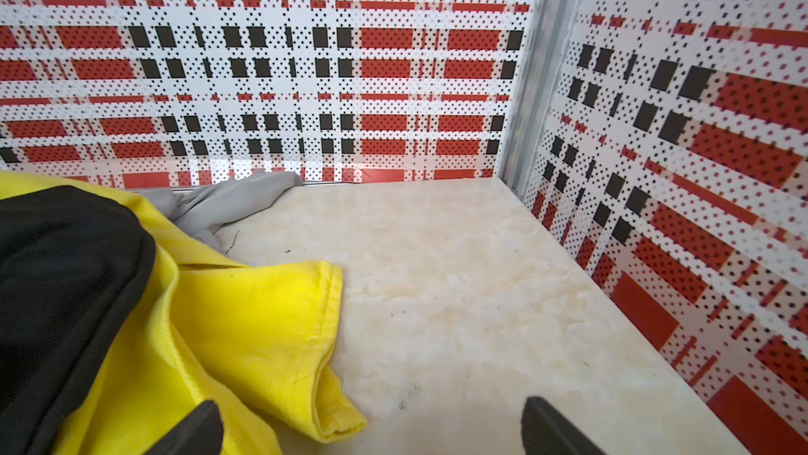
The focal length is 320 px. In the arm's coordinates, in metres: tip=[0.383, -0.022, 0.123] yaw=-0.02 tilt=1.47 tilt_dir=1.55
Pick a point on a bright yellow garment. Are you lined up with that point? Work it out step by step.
Bright yellow garment: pixel (227, 334)
Spot straight below the gripper: below the image
Gap right in the image ≈ -0.099 m
Gap up in the image ≈ 0.104 m
Image right, in the arm's axes = (cos(yaw), sin(yaw)) = (cos(-0.02), sin(-0.02)) = (1.000, -0.020)
Image up, in the arm's axes = (-sin(yaw), cos(yaw)) = (0.020, 1.000)
Move = gap right * image right + gap up * image up = -0.099 * (1.000, -0.020) + 0.104 * (0.020, 1.000) = (-0.097, 0.106) m
Goal = tip + move = (0.383, -0.022) + (-0.097, 0.106) = (0.286, 0.084) m
Distance to move = sqrt((-0.097)^2 + 0.106^2) = 0.144 m
Lined up (within 0.02 m)? 0.144 >= 0.02, so no
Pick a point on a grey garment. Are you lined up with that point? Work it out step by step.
Grey garment: pixel (202, 209)
Spot straight below the gripper: below the image
Gap right in the image ≈ -0.188 m
Gap up in the image ≈ 0.270 m
Image right, in the arm's axes = (cos(yaw), sin(yaw)) = (cos(-0.02), sin(-0.02)) = (1.000, -0.020)
Image up, in the arm's axes = (-sin(yaw), cos(yaw)) = (0.020, 1.000)
Move = gap right * image right + gap up * image up = -0.188 * (1.000, -0.020) + 0.270 * (0.020, 1.000) = (-0.183, 0.274) m
Goal = tip + move = (0.383, -0.022) + (-0.183, 0.274) = (0.200, 0.252) m
Distance to move = sqrt((-0.183)^2 + 0.274^2) = 0.329 m
Lined up (within 0.02 m)? 0.329 >= 0.02, so no
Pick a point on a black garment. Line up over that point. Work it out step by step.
Black garment: pixel (29, 270)
Spot straight below the gripper: below the image
Gap right in the image ≈ -0.177 m
Gap up in the image ≈ 0.080 m
Image right, in the arm's axes = (cos(yaw), sin(yaw)) = (cos(-0.02), sin(-0.02)) = (1.000, -0.020)
Image up, in the arm's axes = (-sin(yaw), cos(yaw)) = (0.020, 1.000)
Move = gap right * image right + gap up * image up = -0.177 * (1.000, -0.020) + 0.080 * (0.020, 1.000) = (-0.175, 0.084) m
Goal = tip + move = (0.383, -0.022) + (-0.175, 0.084) = (0.208, 0.062) m
Distance to move = sqrt((-0.175)^2 + 0.084^2) = 0.194 m
Lined up before moving (within 0.02 m)? 0.194 >= 0.02, so no
